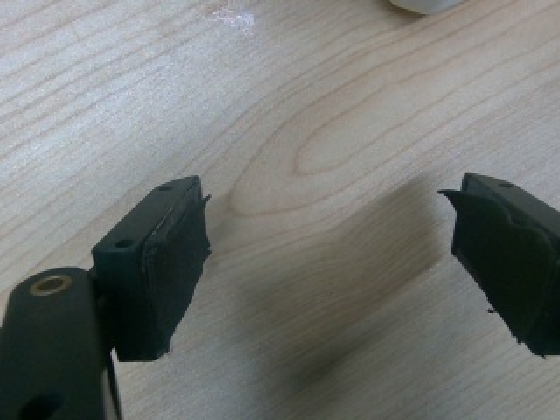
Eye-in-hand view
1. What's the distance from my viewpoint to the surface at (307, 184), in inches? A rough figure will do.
4in.
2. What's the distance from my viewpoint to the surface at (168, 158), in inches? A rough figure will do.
4in.
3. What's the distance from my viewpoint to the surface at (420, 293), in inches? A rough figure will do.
4in.
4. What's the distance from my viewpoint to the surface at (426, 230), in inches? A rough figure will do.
4in.
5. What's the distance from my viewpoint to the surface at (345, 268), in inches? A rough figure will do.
4in.
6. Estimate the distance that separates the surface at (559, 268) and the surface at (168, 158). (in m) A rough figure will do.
0.10m.
